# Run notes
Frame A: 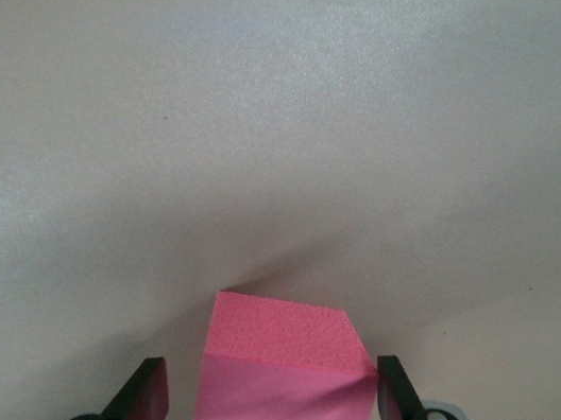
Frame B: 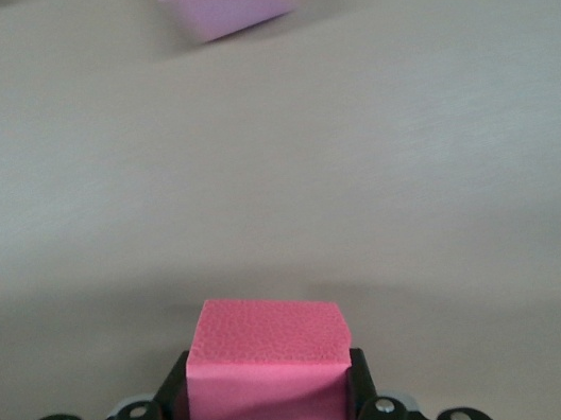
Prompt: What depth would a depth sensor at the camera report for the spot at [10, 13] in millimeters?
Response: 279mm or so.

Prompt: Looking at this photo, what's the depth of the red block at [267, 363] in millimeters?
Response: Roughly 138mm.

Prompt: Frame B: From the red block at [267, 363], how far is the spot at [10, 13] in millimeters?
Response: About 287mm, straight-line.

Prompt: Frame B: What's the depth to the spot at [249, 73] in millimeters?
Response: Estimated at 262mm.

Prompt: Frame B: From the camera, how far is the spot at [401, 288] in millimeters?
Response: About 252mm from the camera.

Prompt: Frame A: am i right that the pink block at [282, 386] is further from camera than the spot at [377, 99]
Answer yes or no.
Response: No

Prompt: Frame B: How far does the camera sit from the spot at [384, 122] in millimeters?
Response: Depth: 253mm.

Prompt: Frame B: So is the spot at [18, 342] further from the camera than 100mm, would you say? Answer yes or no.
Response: Yes

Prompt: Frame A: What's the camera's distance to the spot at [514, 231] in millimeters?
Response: Depth: 186mm.

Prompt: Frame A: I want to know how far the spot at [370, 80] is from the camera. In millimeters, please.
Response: I'd estimate 173mm.

